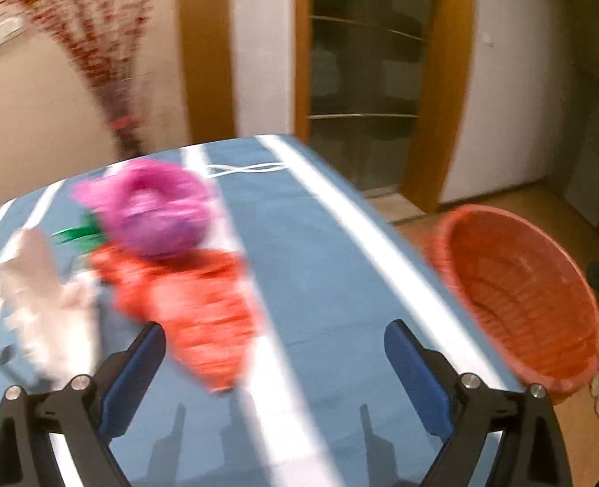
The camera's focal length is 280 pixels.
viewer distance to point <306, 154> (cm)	39.7
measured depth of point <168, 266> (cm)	17.2
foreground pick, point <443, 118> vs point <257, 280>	point <257, 280>
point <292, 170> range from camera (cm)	35.2
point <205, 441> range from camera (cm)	11.3
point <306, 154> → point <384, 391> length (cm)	33.7
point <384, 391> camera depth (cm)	14.3
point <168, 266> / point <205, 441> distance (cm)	11.5
